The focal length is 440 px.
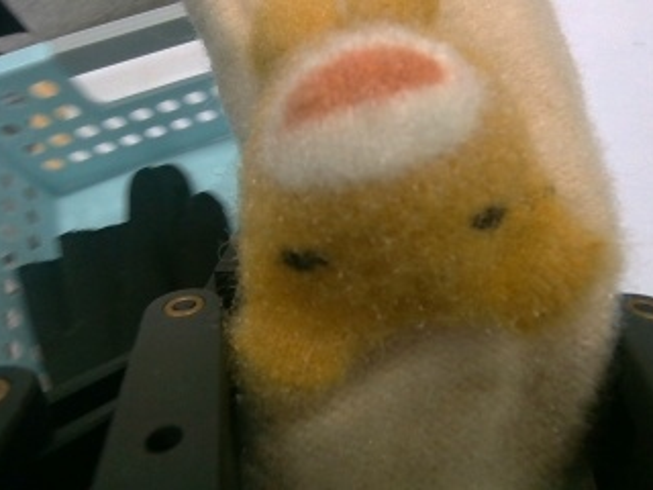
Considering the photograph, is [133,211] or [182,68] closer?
[133,211]

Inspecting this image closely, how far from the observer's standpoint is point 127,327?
201mm

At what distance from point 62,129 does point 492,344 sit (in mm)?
253

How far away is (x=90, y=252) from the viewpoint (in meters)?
0.218

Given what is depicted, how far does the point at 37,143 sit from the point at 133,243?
0.085m

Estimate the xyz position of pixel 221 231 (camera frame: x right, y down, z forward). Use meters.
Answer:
(-0.052, -0.007, 0.226)

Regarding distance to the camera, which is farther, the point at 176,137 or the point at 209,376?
the point at 176,137

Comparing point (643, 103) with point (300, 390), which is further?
point (643, 103)

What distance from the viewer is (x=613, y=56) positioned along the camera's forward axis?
0.261 meters

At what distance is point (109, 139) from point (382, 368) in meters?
0.242

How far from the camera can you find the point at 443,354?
2.41 inches

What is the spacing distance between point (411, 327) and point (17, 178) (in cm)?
26.5

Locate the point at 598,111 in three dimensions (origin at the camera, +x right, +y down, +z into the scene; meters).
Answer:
(0.162, -0.079, 0.250)

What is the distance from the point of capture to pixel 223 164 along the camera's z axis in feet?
0.875

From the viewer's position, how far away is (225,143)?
10.67 inches

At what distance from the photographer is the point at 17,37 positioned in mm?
302

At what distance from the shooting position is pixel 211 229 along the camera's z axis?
0.735ft
